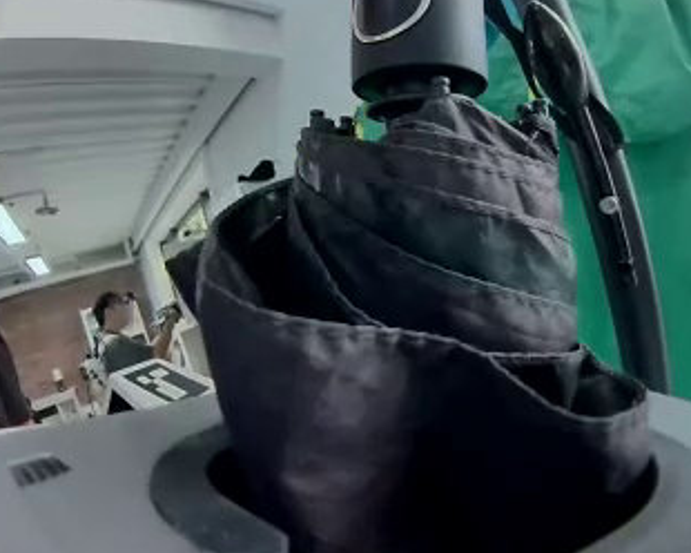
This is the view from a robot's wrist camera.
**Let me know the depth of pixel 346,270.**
around 3 in

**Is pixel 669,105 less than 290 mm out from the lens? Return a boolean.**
true

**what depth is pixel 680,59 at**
around 4 in

